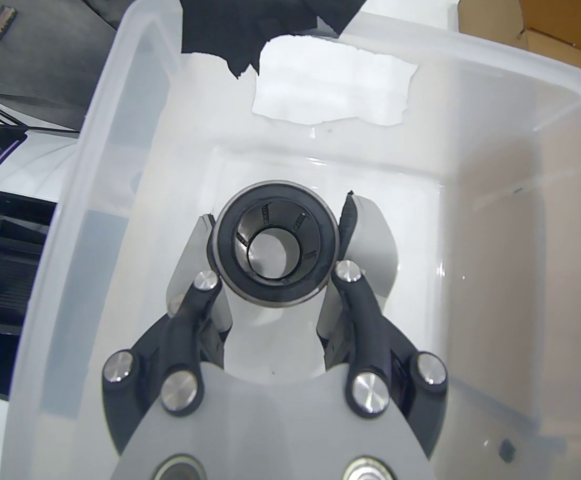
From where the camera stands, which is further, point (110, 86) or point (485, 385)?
point (485, 385)

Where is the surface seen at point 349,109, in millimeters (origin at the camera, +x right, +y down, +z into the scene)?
(46, -103, 191)

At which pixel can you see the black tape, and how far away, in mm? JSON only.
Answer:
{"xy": [253, 18], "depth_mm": 86}

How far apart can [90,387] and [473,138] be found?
0.27 m

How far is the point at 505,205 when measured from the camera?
0.437 feet

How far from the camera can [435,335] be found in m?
0.17

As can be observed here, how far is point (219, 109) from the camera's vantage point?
141 millimetres

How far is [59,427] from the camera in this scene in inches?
5.63

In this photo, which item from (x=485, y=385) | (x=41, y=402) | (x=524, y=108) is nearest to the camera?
(x=41, y=402)

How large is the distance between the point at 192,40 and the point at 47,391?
0.13m

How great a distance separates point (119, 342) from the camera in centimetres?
15.7

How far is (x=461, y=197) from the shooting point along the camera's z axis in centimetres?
16.8

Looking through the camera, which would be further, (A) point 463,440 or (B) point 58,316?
(A) point 463,440

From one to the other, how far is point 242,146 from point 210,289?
12.3cm

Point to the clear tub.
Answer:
[484, 50]

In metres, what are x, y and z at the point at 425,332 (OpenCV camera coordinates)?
(0.089, 0.062, 0.171)

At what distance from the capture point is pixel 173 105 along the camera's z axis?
4.92 inches

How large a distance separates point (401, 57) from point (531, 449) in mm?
171

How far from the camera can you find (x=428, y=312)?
17.2cm
